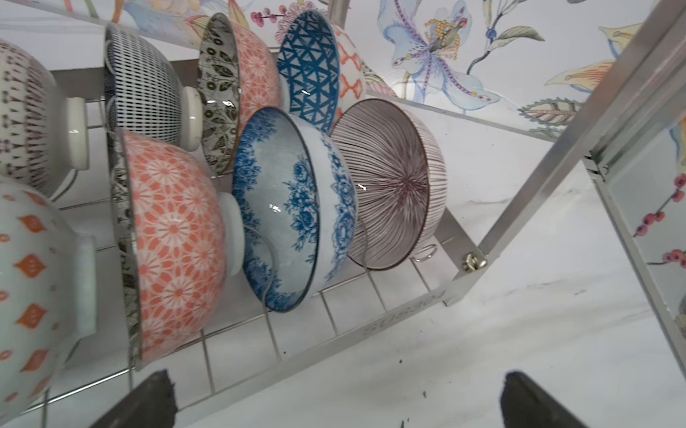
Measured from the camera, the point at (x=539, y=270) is 33.0 cm away.
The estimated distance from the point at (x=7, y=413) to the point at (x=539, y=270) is 38.0 cm.
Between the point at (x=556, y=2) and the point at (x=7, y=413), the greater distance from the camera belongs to the point at (x=556, y=2).
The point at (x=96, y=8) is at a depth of 48.6 cm.
